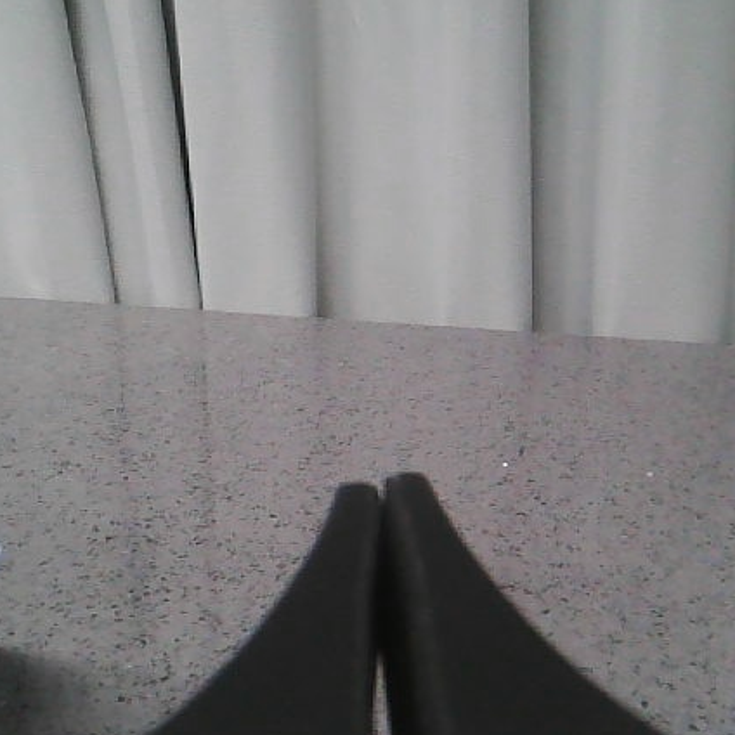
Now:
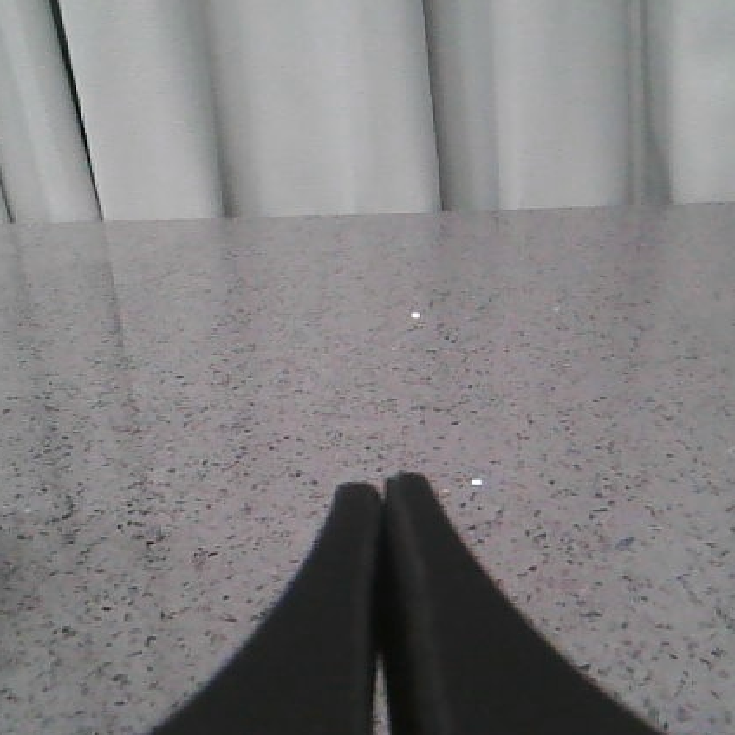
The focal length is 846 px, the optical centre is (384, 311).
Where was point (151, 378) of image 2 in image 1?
[246, 513]
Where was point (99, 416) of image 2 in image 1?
[196, 555]
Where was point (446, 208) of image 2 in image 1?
[537, 329]
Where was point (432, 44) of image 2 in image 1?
[537, 170]
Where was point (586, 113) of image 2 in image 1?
[688, 251]
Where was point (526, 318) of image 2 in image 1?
[618, 480]
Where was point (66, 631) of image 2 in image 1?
out of view
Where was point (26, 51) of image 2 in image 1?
[149, 149]
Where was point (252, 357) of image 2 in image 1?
hidden
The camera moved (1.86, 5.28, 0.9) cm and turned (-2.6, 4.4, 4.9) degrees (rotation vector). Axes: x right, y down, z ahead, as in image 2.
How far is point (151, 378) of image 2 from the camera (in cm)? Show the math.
In image 1: (246, 513)
Lens distortion: small
With the camera's turn undone = (246, 513) rotated by (2.6, -4.4, -4.9) degrees = (196, 489)
Disparity in y = 489 - 378 = 111 px
Pixels from centre = 489 - 311 = 178 px
Depth = (focal length * move down - pixels from centre * move ahead) / disparity = (846 * 5.28 - 178 * 0.9) / 111 = (4466.88 - 160.2) / 111 = 4306.68 / 111 = 38.8 cm
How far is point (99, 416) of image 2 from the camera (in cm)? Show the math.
In image 1: (196, 555)
Lens distortion: small
With the camera's turn undone = (196, 555) rotated by (2.6, -4.4, -4.9) degrees = (150, 536)
Disparity in y = 536 - 416 = 120 px
Pixels from centre = 536 - 311 = 225 px
Depth = (focal length * move down - pixels from centre * move ahead) / disparity = (846 * 5.28 - 225 * 0.9) / 120 = (4466.88 - 202.5) / 120 = 4264.38 / 120 = 35.5 cm
